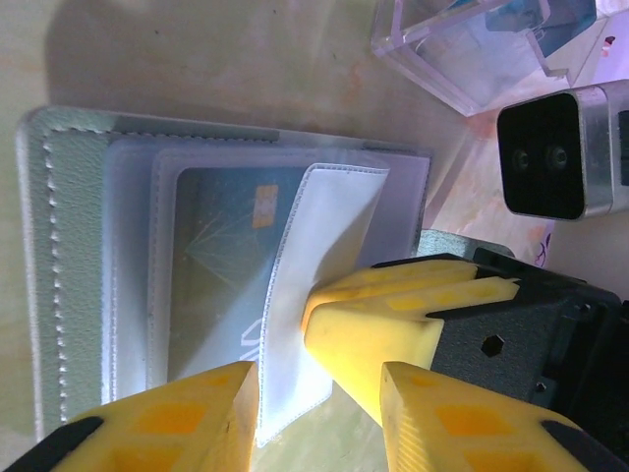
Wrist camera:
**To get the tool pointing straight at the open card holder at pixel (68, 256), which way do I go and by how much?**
left: 5 centimeters / up: 3 centimeters

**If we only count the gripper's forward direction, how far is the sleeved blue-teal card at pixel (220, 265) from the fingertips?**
around 1 centimeter

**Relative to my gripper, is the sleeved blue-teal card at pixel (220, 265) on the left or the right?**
left

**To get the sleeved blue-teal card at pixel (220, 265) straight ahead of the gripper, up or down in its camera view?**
up

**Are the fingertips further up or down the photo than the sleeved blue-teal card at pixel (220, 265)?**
down

